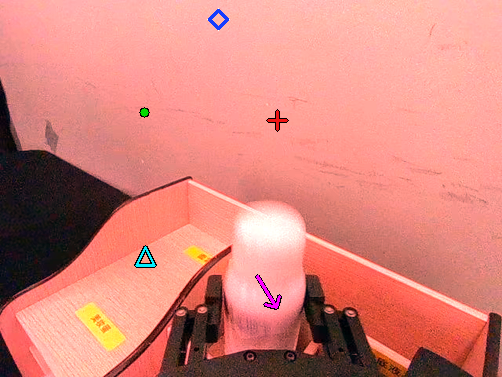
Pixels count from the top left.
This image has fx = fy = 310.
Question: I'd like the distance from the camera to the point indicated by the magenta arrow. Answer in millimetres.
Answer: approximately 137 mm

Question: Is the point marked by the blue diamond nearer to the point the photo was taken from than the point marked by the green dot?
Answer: yes

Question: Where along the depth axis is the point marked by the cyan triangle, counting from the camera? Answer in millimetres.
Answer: approximately 297 mm

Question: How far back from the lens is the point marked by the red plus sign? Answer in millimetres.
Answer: approximately 332 mm

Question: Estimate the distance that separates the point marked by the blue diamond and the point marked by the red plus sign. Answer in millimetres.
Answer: approximately 125 mm

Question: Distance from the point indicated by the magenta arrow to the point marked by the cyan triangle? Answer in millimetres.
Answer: approximately 196 mm

